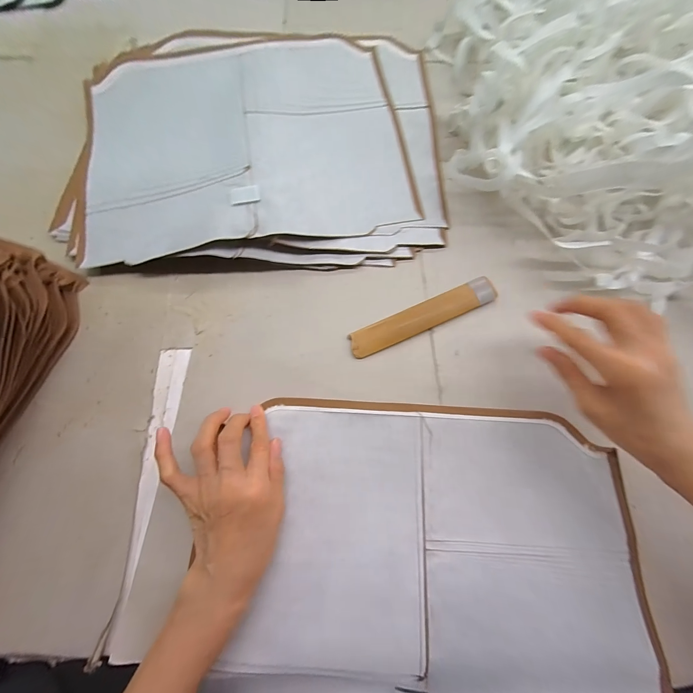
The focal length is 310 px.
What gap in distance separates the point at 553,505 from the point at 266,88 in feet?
1.903

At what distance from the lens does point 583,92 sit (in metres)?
0.315

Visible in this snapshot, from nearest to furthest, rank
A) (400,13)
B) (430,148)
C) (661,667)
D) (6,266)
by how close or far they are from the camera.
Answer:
(661,667)
(6,266)
(430,148)
(400,13)

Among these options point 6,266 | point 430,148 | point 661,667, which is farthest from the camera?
point 430,148

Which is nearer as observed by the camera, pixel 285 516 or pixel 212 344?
pixel 285 516

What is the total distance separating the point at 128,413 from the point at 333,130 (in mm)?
411

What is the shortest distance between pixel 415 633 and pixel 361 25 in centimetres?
73.5

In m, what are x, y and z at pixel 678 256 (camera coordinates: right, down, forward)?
(0.372, -0.101, 0.345)

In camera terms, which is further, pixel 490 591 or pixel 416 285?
pixel 416 285

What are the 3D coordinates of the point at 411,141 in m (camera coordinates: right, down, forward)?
(0.084, -0.266, 0.399)

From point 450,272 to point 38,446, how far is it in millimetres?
478

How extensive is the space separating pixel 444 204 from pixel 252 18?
42.7cm

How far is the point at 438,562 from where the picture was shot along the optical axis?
27.6 centimetres

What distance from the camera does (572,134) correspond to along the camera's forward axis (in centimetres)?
35.6

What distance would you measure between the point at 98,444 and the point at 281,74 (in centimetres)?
49.6

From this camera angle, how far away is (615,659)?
0.255m

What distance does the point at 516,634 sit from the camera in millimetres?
265

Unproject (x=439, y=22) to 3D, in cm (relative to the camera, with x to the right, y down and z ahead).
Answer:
(13.7, -47.7, 45.3)

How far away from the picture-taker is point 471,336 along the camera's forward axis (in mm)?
340

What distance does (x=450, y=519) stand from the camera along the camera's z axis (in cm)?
28.6

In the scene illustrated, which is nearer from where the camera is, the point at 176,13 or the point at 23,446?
the point at 23,446

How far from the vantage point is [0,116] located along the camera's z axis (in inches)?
16.12

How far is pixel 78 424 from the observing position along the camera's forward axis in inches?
12.35
